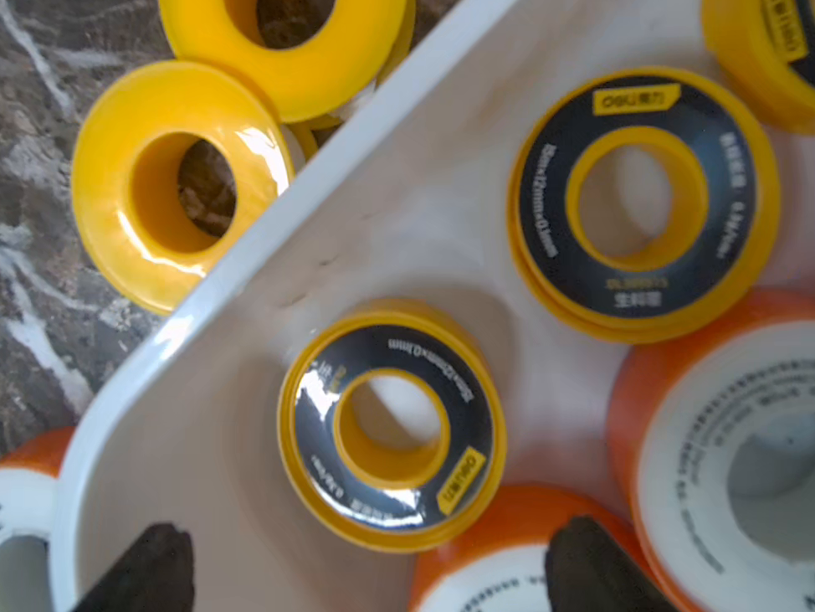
Operator: in the photo, which way should the gripper shift sideways to get out of the way of the storage box at [421, 182]?
Robot: Left
Operator: Image-space vertical direction needed to move the orange-rimmed roll at [482, 599] onto the storage box at [421, 182]: up or down?
Robot: Up
Operator: If the gripper moves 0.04 meters straight forward, do its fingertips undershoot the position level with the orange-rimmed roll at [482, 599]? (yes/no)
Robot: No
Operator: Right or left — which way should the gripper go to back away from the orange-rimmed roll at [482, 599]?
Robot: Left
